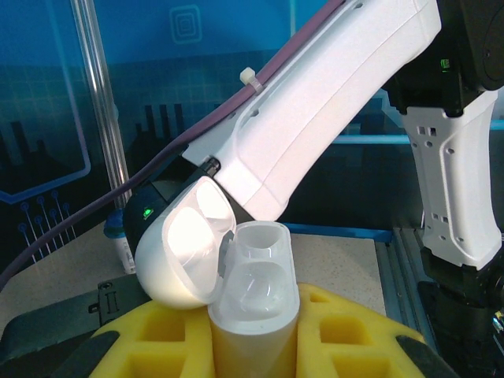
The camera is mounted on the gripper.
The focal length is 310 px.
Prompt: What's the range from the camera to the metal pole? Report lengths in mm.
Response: 732 mm

